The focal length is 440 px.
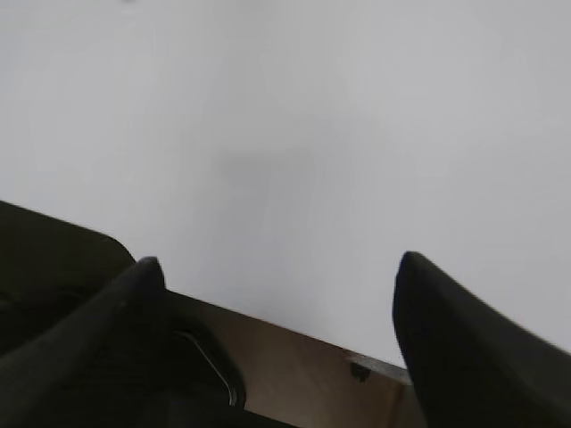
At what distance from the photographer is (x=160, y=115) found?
354 millimetres

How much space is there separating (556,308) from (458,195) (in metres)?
0.107

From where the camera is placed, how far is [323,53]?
371mm

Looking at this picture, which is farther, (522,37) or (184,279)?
(522,37)

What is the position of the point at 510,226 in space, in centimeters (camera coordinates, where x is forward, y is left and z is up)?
(34.0, -17.2, -2.2)

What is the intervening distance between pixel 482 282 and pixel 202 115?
252 millimetres

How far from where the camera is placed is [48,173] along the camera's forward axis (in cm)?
34.0

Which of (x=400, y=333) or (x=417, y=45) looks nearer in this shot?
(x=400, y=333)

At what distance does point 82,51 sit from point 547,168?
15.35 inches

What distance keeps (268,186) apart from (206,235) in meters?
0.060

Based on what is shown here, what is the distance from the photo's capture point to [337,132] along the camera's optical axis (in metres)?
0.355

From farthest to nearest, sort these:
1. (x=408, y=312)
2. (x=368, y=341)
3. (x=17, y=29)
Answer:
(x=17, y=29)
(x=368, y=341)
(x=408, y=312)

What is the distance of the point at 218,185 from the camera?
341mm

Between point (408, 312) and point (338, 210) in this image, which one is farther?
point (338, 210)

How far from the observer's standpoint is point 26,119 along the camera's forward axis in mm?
350

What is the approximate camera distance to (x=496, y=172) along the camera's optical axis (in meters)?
0.350

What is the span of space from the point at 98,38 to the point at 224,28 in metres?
0.105

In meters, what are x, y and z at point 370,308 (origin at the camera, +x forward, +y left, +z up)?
(0.322, -0.061, -0.081)

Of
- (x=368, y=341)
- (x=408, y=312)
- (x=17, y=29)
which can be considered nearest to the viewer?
(x=408, y=312)

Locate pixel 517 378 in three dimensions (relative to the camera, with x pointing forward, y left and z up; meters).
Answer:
(0.068, -0.035, -0.028)

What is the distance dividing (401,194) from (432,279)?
0.251 m

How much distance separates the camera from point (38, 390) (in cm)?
6.4

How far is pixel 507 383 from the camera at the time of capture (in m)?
0.069
